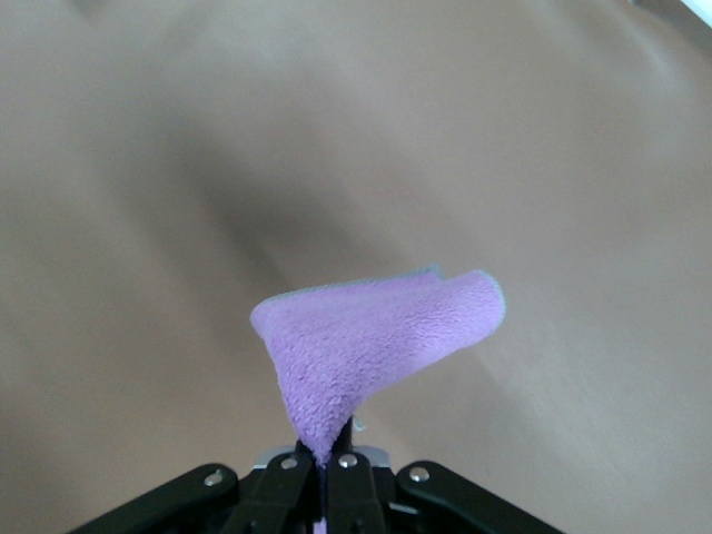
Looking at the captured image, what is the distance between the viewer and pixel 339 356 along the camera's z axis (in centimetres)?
14.9

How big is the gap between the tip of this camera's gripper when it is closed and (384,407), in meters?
0.31

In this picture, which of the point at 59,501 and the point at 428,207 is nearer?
the point at 428,207

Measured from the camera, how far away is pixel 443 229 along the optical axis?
1.469 feet

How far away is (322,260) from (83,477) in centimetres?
38.0

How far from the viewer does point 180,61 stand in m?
0.49

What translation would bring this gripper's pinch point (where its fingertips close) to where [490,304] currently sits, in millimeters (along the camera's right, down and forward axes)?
(65, -45, 13)

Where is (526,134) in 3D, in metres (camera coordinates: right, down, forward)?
(0.171, -0.137, 0.436)

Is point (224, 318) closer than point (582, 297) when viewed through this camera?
No

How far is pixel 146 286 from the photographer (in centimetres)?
48.5

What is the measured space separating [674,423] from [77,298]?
65.1 centimetres

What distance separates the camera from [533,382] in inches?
17.16

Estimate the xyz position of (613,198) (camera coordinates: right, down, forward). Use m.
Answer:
(0.254, -0.070, 0.426)

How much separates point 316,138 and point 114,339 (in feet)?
1.07

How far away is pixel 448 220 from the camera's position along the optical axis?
0.45 meters

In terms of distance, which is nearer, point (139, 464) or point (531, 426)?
point (531, 426)

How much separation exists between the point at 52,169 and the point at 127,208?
10.9cm

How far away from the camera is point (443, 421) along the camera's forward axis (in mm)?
447

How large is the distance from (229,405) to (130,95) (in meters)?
0.37

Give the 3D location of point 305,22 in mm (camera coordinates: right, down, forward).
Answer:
(-59, -272, 472)

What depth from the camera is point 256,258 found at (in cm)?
47.0

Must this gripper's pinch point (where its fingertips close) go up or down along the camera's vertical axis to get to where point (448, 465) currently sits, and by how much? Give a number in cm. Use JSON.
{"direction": "down", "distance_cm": 14.4}

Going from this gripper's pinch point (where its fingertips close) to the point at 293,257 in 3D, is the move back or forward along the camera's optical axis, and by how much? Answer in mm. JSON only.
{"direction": "forward", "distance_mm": 302}

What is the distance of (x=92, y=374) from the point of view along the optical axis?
0.50 meters

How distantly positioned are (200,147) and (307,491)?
446 mm
